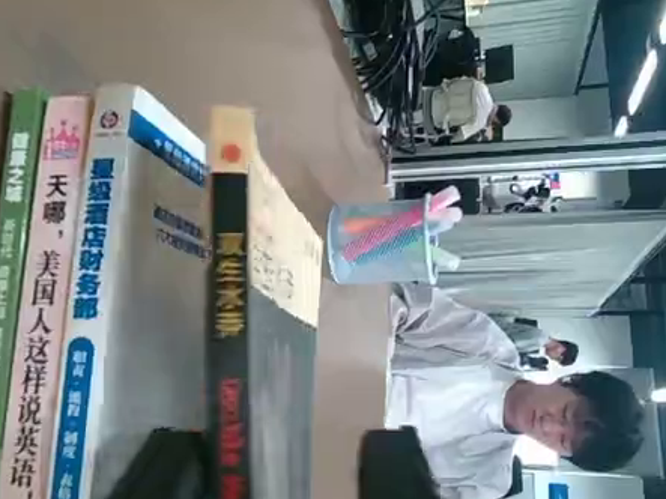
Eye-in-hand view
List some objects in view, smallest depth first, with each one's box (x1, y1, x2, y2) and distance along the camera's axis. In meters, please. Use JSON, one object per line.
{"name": "clear plastic cup", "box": [326, 195, 436, 284], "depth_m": 0.548}
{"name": "white chair", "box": [422, 77, 477, 141], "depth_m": 5.036}

